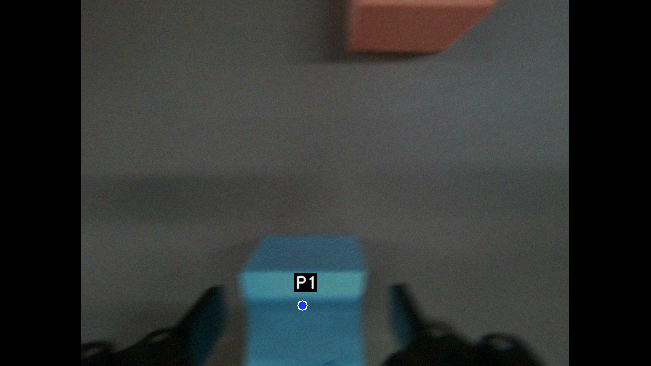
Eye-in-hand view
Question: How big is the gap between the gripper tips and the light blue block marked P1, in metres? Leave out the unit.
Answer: 0.026

